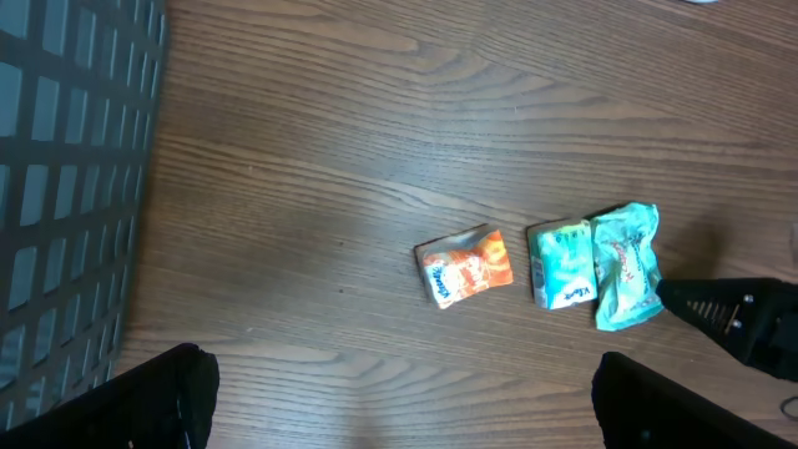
> Using the camera axes x right, y down, z forward, what are the x, y, z coordinates of the small orange packet in cm?
(5.3, 2.9, 34.1)
